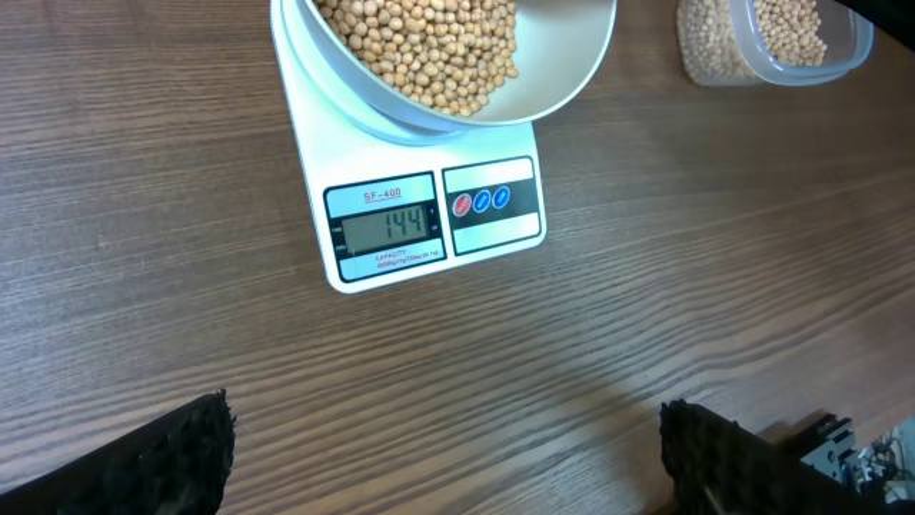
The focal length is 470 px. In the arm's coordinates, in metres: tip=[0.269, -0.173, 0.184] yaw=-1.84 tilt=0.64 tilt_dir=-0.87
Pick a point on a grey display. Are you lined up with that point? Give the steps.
Grey display: pixel (379, 229)
Going straight down, the gripper lands at: (329, 330)
Gap right in the image ~ 0.025 m
Gap up in the image ~ 0.060 m
Image right, in the arm's axes = (cos(yaw), sin(yaw)) = (cos(-1.84), sin(-1.84)) = (-0.266, -0.964)
Image up, in the arm's axes = (-sin(yaw), cos(yaw)) = (0.964, -0.266)
Move = gap right * image right + gap up * image up = 0.025 * (-0.266, -0.964) + 0.060 * (0.964, -0.266) = (0.051, -0.040) m
New position = tip + move = (0.269, -0.173) + (0.051, -0.040) = (0.320, -0.213) m
Length of the move = sqrt(0.051**2 + (-0.040)**2) = 0.065 m
Lined up (within 0.02 m)? 0.065 >= 0.02, so no
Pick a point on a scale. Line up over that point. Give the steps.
Scale: pixel (426, 195)
Going straight down, the gripper lands at: (329, 330)
Gap right in the image ~ 0.053 m
Gap up in the image ~ 0.082 m
Image right, in the arm's axes = (cos(yaw), sin(yaw)) = (cos(-1.84), sin(-1.84)) = (-0.266, -0.964)
Image up, in the arm's axes = (-sin(yaw), cos(yaw)) = (0.964, -0.266)
Move = gap right * image right + gap up * image up = 0.053 * (-0.266, -0.964) + 0.082 * (0.964, -0.266) = (0.065, -0.073) m
New position = tip + move = (0.269, -0.173) + (0.065, -0.073) = (0.334, -0.246) m
Length of the move = sqrt(0.065**2 + (-0.073)**2) = 0.098 m
Already lined up (within 0.02 m)? 0.098 >= 0.02, so no
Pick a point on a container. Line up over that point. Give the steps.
Container: pixel (729, 59)
Going straight down, the gripper lands at: (329, 330)
Gap right in the image ~ 0.292 m
Gap up in the image ~ 0.205 m
Image right, in the arm's axes = (cos(yaw), sin(yaw)) = (cos(-1.84), sin(-1.84)) = (-0.266, -0.964)
Image up, in the arm's axes = (-sin(yaw), cos(yaw)) = (0.964, -0.266)
Move = gap right * image right + gap up * image up = 0.292 * (-0.266, -0.964) + 0.205 * (0.964, -0.266) = (0.120, -0.336) m
New position = tip + move = (0.269, -0.173) + (0.120, -0.336) = (0.389, -0.509) m
Length of the move = sqrt(0.120**2 + (-0.336)**2) = 0.357 m
Already lined up (within 0.02 m)? 0.357 >= 0.02, so no
